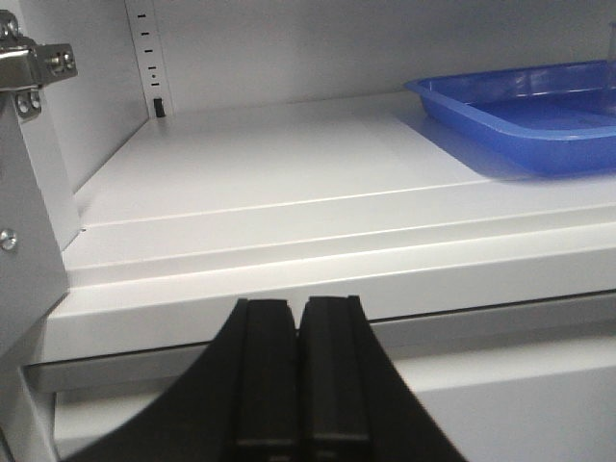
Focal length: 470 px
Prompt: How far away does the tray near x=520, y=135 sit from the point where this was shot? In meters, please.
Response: ~0.282 m

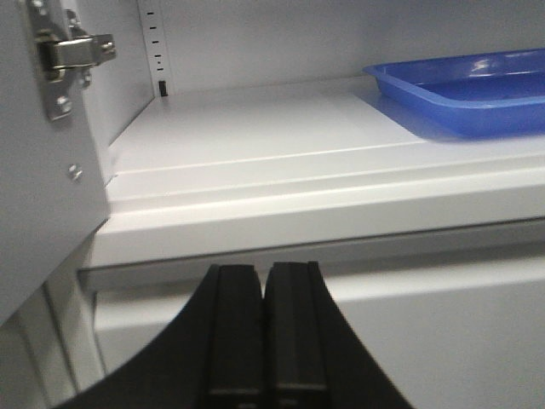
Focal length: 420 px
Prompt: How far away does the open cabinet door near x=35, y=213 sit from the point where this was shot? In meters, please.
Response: ~0.202 m

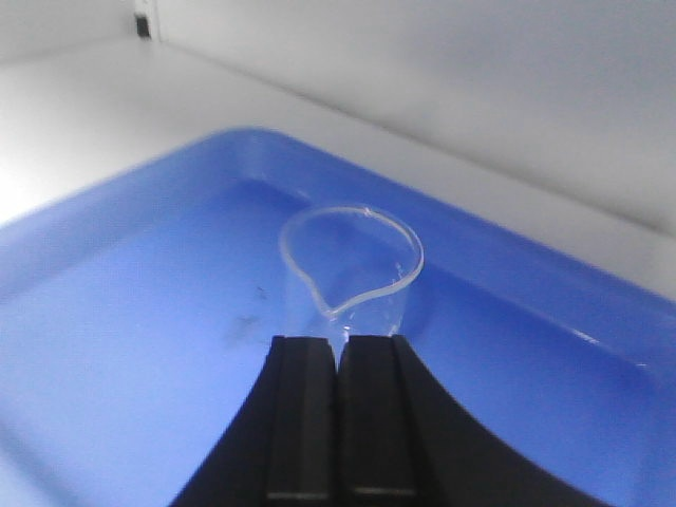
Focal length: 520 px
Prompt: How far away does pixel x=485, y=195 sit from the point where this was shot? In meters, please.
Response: ~0.435 m

